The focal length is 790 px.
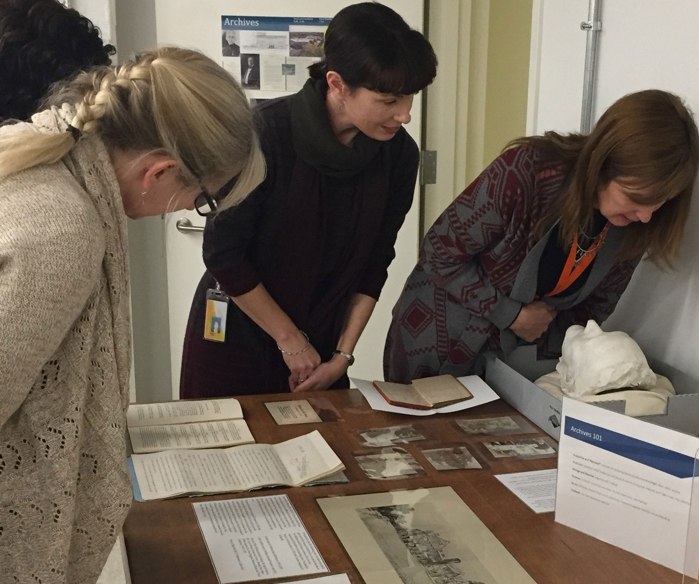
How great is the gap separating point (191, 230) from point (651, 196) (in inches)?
65.2

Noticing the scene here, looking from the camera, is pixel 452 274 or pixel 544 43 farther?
pixel 544 43

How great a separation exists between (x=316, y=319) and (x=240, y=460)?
0.59 metres

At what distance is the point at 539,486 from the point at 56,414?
30.2 inches

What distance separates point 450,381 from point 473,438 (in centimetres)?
23

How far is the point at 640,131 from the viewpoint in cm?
141

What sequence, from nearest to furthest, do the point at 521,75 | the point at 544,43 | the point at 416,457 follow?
the point at 416,457 → the point at 544,43 → the point at 521,75

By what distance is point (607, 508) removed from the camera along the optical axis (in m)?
1.12

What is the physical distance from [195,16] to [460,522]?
78.4 inches

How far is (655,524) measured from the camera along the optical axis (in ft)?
3.50

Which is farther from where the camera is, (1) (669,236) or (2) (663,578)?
(1) (669,236)

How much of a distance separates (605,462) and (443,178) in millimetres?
1900

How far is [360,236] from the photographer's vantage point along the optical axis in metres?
1.81

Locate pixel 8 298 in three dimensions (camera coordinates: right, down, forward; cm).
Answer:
(-32, 1, 75)

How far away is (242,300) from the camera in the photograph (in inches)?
69.3

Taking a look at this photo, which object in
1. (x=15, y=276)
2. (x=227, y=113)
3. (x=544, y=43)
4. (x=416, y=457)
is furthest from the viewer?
(x=544, y=43)

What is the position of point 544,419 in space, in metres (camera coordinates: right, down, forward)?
(0.37, 0.24, 1.49)

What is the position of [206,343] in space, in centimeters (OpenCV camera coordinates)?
(-35, 13, 191)

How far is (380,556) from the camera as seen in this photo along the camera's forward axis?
3.51ft

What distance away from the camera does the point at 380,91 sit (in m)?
1.56

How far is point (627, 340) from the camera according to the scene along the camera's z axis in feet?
4.95

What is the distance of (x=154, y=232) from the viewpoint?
2668mm
